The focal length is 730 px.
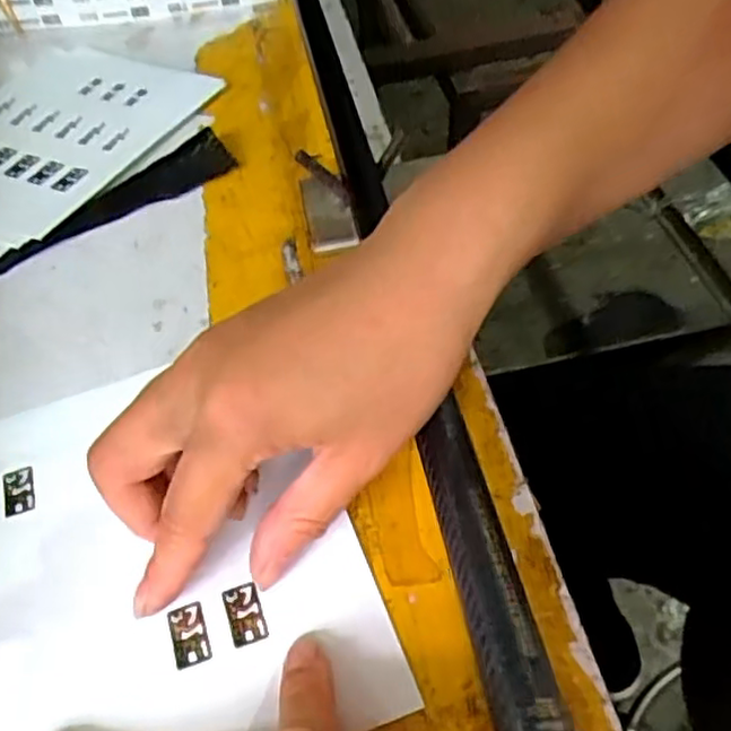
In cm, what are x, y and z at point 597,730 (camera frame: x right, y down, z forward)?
(6.7, 10.5, 21.6)

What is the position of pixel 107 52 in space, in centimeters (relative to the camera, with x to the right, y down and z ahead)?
(-17.4, -21.1, 48.2)

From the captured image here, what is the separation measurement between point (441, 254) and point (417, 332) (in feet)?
0.081

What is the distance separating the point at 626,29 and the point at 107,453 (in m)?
0.235

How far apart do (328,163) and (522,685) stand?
0.940ft

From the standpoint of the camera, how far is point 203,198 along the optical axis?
0.380 m

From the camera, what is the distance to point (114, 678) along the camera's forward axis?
0.232 metres

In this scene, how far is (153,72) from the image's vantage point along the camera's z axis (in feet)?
1.508

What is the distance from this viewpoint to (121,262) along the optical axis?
35.6cm

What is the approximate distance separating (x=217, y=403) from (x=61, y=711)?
4.46 inches

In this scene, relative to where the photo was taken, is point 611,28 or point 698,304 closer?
point 611,28

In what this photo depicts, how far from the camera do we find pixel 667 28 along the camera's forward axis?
0.851 ft

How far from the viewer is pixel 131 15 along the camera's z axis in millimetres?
505

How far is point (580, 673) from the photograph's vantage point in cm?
22.5

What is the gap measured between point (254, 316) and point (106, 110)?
28.3 cm

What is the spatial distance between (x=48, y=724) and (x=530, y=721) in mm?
146

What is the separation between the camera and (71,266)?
35.4 cm

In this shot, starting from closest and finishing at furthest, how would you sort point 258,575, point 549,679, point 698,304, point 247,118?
point 549,679, point 258,575, point 247,118, point 698,304

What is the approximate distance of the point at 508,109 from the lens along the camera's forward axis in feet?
0.852

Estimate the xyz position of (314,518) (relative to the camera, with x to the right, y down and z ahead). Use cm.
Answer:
(-1.6, 4.8, 23.0)

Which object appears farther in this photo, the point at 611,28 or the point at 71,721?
the point at 611,28

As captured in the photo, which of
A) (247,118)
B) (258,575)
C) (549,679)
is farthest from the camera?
(247,118)

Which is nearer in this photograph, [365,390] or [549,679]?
[549,679]
